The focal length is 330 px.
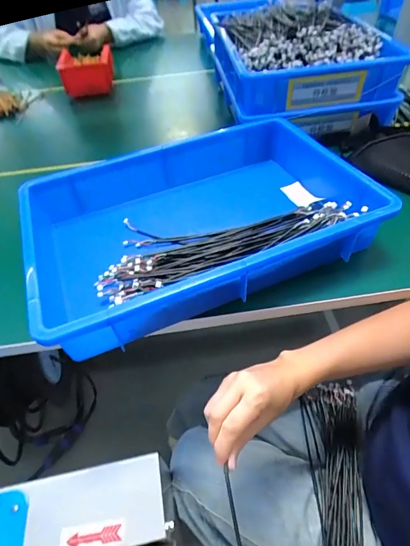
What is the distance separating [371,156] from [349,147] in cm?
8.1

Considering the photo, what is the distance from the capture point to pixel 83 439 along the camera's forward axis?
3.195 feet

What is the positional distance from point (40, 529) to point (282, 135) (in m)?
0.626

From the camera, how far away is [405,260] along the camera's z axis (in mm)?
447

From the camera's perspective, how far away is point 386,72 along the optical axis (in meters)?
0.522

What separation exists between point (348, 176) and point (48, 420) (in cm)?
105.3

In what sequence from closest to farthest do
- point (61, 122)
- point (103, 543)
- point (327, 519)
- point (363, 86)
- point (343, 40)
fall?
point (103, 543), point (327, 519), point (363, 86), point (343, 40), point (61, 122)

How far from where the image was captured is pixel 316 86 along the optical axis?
543mm

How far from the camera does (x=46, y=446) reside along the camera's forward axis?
981 millimetres

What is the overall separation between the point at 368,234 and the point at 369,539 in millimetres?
363

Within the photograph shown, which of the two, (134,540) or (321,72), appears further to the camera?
(321,72)

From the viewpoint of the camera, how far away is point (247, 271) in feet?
1.149

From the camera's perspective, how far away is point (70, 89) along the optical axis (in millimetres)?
940

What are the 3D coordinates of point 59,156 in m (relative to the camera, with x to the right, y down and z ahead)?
(-0.655, -0.528, 1.495)

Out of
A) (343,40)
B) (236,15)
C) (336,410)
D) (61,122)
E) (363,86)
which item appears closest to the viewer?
(336,410)

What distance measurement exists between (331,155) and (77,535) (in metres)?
0.559

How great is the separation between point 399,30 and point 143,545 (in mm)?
827

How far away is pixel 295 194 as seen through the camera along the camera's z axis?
523 millimetres

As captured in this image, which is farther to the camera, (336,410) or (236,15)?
(236,15)

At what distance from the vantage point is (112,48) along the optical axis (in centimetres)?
134.1

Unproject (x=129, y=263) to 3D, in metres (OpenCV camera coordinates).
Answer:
(-0.101, -0.013, 0.442)

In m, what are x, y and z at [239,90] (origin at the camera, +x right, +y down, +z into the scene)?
(0.069, -0.365, 0.661)

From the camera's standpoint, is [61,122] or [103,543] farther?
[61,122]
